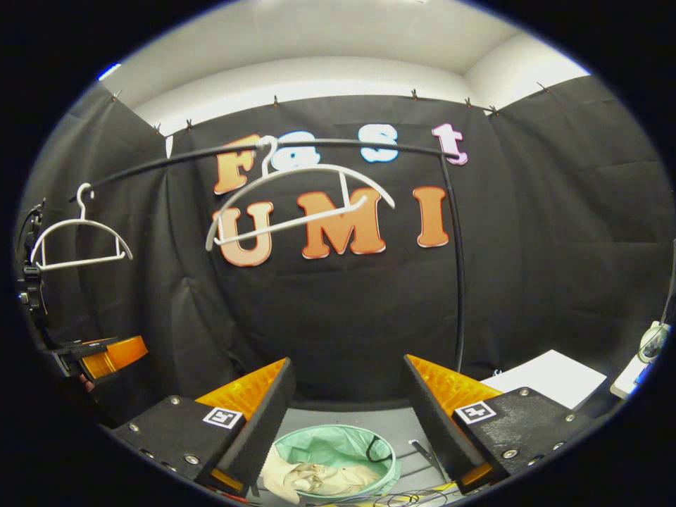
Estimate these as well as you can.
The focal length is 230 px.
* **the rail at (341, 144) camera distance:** 0.425 meters
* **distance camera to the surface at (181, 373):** 0.836 meters
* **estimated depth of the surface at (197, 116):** 0.970 meters
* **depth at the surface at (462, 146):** 0.990 meters
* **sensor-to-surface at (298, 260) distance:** 1.012 meters
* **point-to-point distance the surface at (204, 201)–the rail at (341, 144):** 0.937 meters
